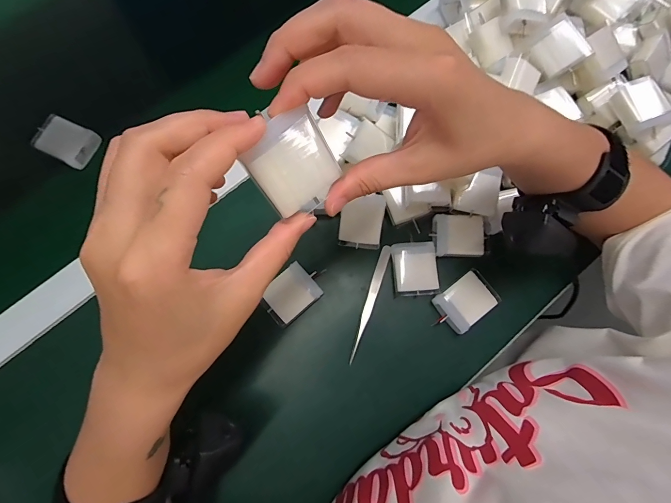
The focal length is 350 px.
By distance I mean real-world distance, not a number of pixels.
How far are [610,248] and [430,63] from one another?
0.804 ft

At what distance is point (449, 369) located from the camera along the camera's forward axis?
33.3 cm

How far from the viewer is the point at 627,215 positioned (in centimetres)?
27.5

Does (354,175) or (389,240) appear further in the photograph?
(389,240)

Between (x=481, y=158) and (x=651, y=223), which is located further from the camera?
(x=651, y=223)

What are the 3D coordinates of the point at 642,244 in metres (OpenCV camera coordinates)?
(0.227, -0.005, 0.260)

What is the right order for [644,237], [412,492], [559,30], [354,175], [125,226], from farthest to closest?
[559,30], [644,237], [412,492], [354,175], [125,226]

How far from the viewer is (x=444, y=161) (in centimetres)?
18.6

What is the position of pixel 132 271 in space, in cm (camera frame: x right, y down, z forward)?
(-7.5, 0.7, 13.2)

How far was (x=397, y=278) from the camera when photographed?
1.118 feet

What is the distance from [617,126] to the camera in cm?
34.9

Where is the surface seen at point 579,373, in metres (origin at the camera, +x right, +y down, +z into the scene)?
(0.184, 0.092, 0.264)

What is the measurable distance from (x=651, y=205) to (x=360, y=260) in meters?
0.24

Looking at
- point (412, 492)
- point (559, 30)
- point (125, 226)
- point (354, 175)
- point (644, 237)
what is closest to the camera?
point (125, 226)

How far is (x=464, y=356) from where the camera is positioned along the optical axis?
333mm

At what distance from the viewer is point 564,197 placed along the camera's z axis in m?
0.26

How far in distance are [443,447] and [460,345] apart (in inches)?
4.24

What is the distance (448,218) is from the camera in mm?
350

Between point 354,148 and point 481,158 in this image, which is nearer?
point 481,158

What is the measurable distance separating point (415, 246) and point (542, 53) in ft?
0.74

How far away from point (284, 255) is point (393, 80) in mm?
96

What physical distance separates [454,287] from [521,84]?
20.5 cm

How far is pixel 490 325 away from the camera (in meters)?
0.33
